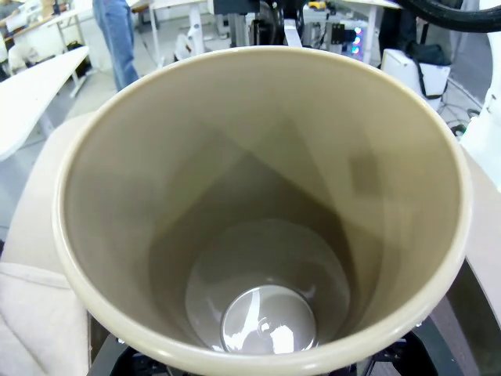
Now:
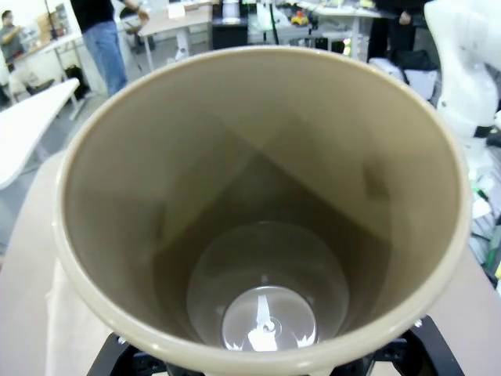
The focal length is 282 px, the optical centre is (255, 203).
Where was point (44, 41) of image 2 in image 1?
[46, 16]
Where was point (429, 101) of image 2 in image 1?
[438, 98]
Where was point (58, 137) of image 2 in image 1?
[58, 114]
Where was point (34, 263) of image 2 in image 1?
[46, 254]
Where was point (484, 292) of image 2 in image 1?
out of view
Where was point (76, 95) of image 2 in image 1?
[77, 72]
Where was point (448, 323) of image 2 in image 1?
out of view
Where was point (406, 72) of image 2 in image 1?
[421, 65]
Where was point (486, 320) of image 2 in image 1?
out of view
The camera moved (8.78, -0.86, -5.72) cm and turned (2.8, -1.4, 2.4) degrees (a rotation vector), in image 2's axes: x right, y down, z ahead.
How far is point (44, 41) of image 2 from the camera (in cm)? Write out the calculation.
Match in image 1: (46, 16)
Lens distortion: too large to triangulate
Depth by eye ≈ 262.1 cm
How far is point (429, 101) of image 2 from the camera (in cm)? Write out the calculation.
Match in image 1: (438, 98)
Lens distortion: too large to triangulate
Depth by eye ≈ 175.3 cm
